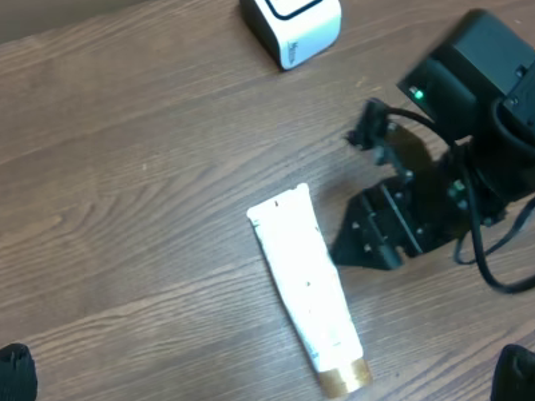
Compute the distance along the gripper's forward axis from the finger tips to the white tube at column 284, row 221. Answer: 0.359m
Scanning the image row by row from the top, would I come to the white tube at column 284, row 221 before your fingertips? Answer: yes
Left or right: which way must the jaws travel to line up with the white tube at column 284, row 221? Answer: right
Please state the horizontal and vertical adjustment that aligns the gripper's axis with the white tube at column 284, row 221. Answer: 0.030m to the right, then 0.144m down
